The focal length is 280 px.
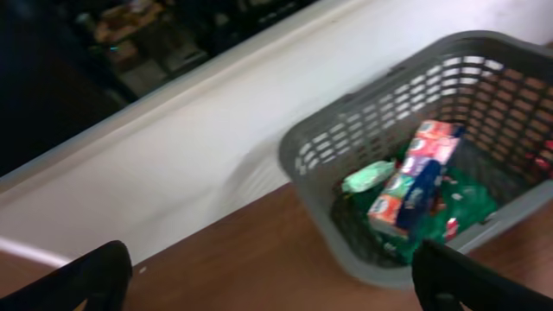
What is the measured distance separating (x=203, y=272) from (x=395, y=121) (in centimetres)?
57.6

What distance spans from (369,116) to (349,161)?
0.110 meters

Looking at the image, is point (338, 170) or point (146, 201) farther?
point (146, 201)

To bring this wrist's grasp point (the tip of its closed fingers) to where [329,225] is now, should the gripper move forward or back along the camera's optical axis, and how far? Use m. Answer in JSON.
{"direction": "forward", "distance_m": 0.285}

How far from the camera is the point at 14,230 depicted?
0.580 metres

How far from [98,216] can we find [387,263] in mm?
628

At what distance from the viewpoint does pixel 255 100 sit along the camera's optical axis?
574mm

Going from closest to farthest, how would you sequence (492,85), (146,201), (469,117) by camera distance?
(492,85), (469,117), (146,201)

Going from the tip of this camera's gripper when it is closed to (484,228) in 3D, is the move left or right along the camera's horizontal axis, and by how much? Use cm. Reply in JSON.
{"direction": "right", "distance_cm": 22.5}

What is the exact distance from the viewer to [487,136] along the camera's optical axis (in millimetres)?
571

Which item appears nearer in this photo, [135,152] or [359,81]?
[135,152]

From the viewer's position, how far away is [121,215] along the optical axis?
0.649 meters

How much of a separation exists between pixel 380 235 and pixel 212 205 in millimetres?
416

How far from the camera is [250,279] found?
2.132 ft

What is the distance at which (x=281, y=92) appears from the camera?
58.3 centimetres

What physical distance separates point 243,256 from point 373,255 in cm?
31.1

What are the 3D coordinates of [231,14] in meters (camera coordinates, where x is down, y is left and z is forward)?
(-0.275, 0.090, 0.540)

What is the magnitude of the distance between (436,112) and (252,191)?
47.5 centimetres

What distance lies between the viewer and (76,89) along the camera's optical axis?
1.882ft

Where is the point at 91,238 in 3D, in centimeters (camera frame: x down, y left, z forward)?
(19.8, 44.6, 66.5)

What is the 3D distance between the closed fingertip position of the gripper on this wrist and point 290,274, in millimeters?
578

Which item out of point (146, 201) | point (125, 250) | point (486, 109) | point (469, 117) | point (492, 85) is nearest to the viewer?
point (125, 250)

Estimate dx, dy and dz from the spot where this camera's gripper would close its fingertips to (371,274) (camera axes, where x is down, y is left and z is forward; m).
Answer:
(0.100, -0.107, 0.221)

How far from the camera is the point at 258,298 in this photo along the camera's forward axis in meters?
0.617

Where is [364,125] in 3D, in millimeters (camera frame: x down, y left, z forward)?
(-60, -169, 549)

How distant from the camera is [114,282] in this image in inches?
3.34
